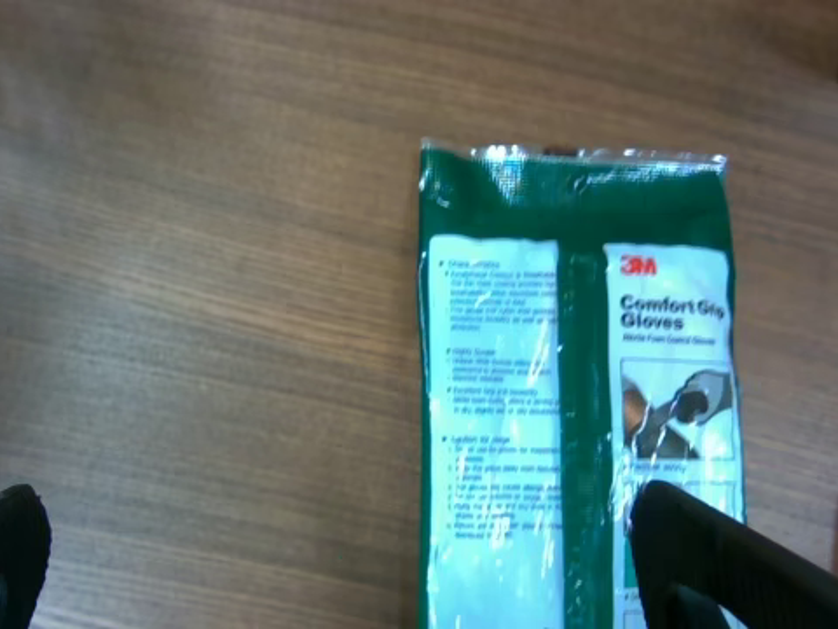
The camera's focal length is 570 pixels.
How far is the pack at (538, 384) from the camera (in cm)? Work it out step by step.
Real span ≈ 12.8 cm
Edges: (424, 386), (735, 383)
Span in the image = √((735 − 424)² + (386 − 383)²) = 311 px
Depth = focal length × real span / span in the image = 570 × 12.8 / 311 = 23.5 cm
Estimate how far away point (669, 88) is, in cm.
25.5
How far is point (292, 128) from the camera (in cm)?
24.4
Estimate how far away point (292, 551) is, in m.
0.223
